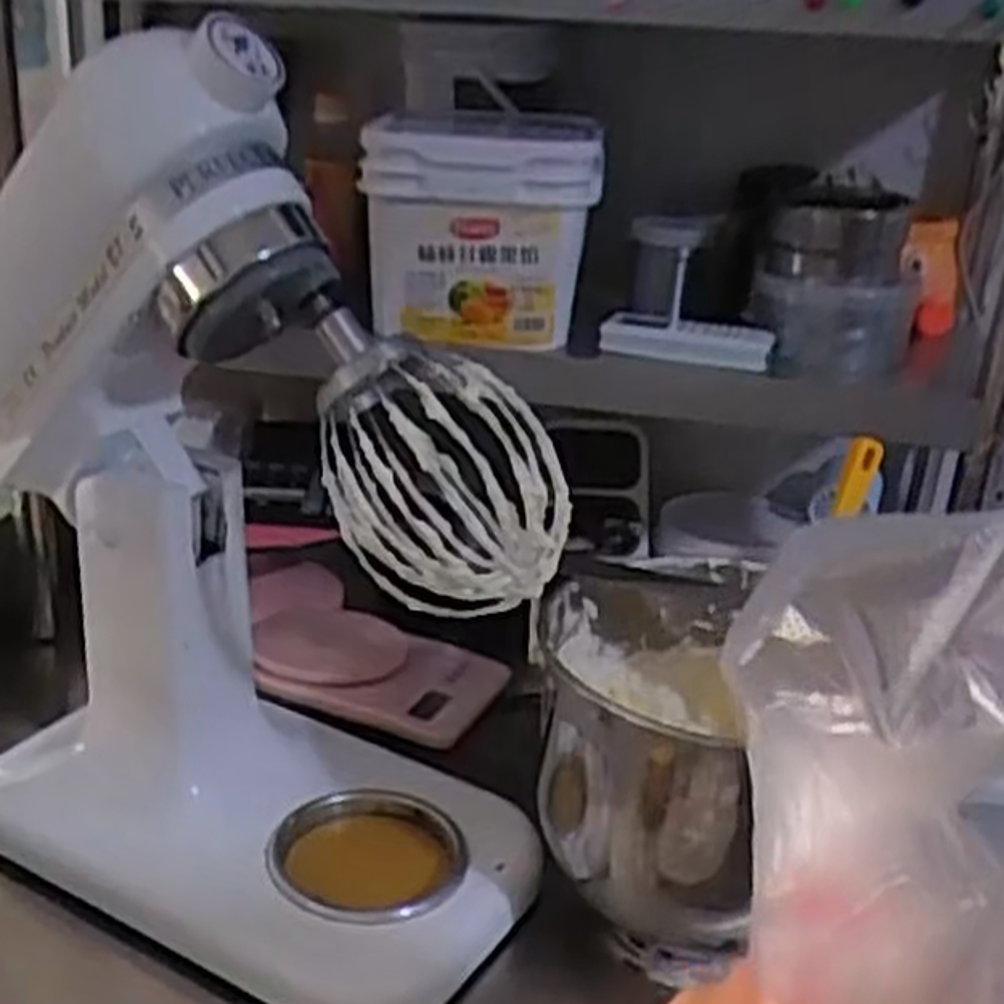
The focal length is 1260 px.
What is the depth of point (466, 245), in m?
0.857
